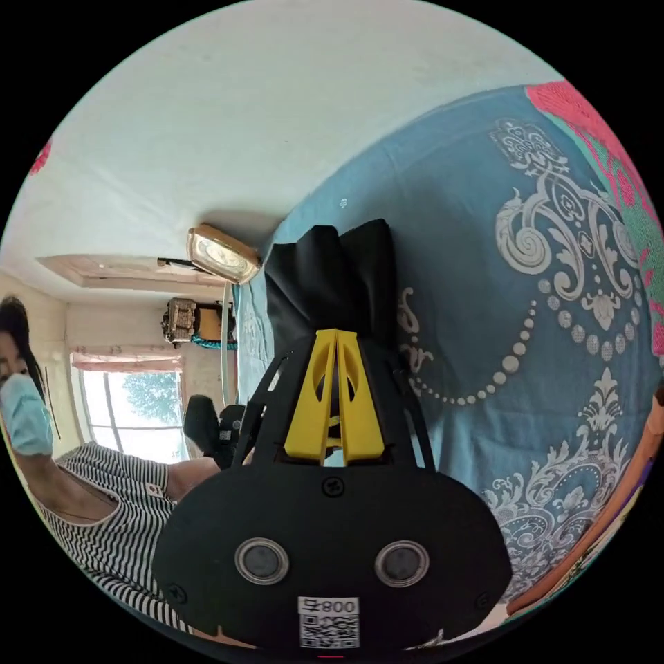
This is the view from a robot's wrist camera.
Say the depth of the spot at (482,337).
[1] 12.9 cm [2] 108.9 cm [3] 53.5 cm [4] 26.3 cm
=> [4] 26.3 cm
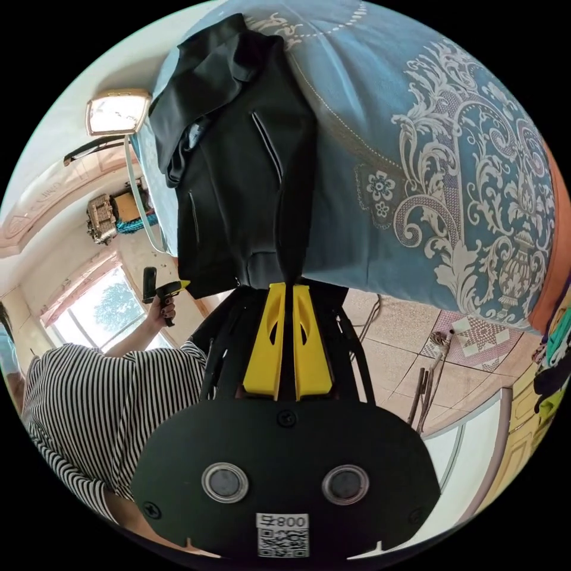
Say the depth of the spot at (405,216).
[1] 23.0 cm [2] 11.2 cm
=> [1] 23.0 cm
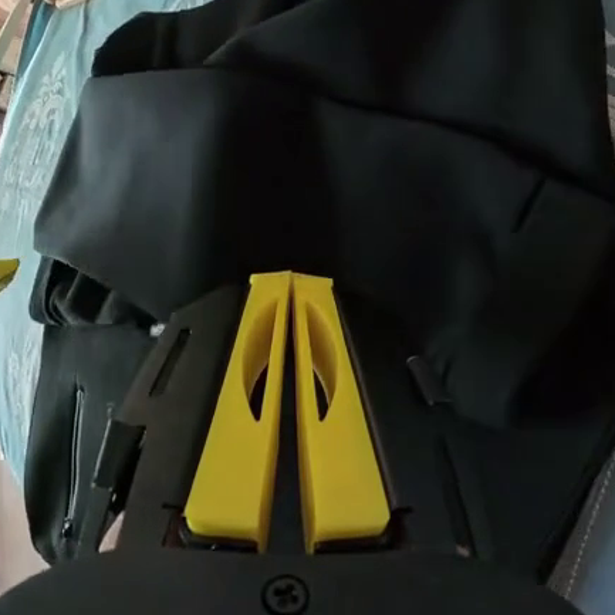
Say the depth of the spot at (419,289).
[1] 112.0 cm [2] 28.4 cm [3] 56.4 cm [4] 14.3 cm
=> [2] 28.4 cm
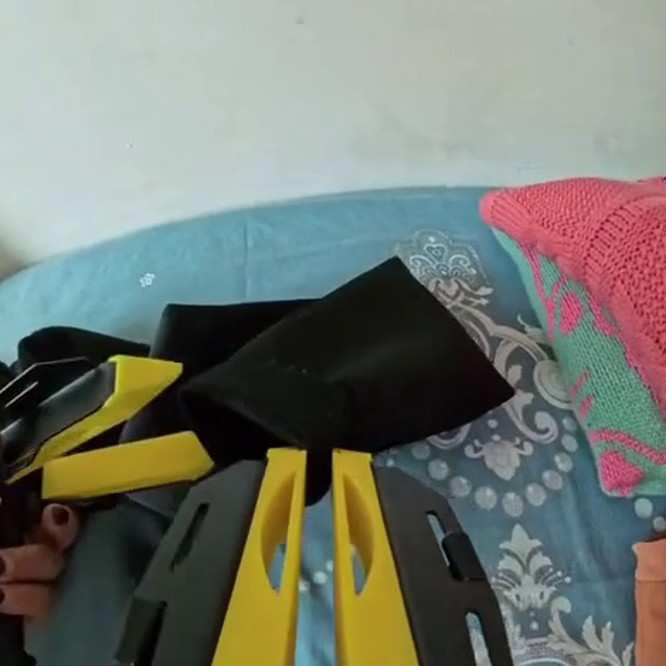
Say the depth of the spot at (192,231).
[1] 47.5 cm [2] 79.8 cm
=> [2] 79.8 cm
